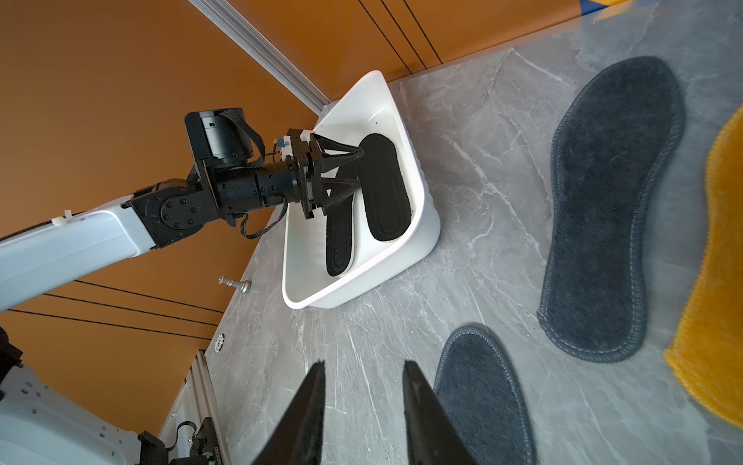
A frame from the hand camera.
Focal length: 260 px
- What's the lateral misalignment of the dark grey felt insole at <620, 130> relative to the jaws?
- 23.1 centimeters right.
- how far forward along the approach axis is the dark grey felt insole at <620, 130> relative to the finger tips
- Around 18.7 centimeters.
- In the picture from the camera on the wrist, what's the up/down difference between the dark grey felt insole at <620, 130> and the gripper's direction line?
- 5.6 centimeters up.
